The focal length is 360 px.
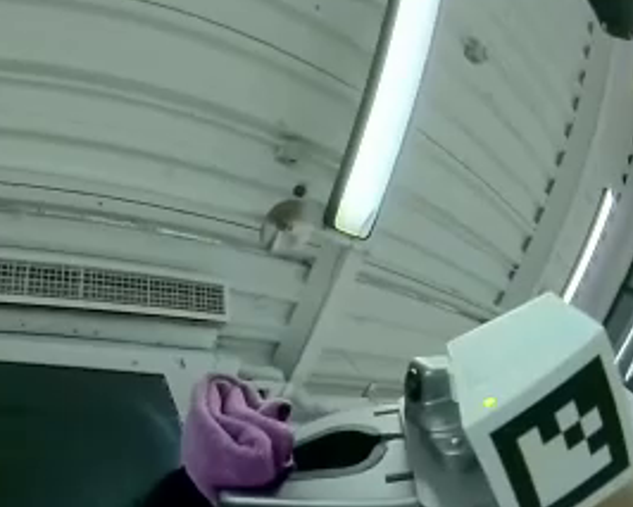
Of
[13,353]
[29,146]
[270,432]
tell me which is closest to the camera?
[270,432]

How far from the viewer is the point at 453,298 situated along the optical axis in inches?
101.22

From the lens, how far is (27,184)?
99.9 cm

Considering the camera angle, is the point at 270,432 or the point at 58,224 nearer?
the point at 270,432

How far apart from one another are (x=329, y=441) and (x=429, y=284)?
7.468 feet

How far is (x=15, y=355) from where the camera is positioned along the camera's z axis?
2.704 ft

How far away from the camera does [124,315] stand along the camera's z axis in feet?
3.527

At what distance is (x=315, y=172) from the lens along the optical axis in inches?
66.44

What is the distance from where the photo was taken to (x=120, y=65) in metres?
1.119

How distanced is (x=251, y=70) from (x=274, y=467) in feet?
4.894

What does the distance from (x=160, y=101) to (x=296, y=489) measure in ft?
4.492

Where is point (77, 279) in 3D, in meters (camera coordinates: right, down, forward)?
(-0.730, 0.040, 0.971)

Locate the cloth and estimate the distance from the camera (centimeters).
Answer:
[234,436], 14.4 centimeters

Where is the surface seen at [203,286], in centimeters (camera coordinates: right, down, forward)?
(-39.5, 10.7, 126.6)

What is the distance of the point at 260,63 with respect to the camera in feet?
4.634

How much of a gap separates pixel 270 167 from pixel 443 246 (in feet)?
4.047

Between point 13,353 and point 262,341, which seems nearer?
point 13,353

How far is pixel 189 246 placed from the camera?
1426mm
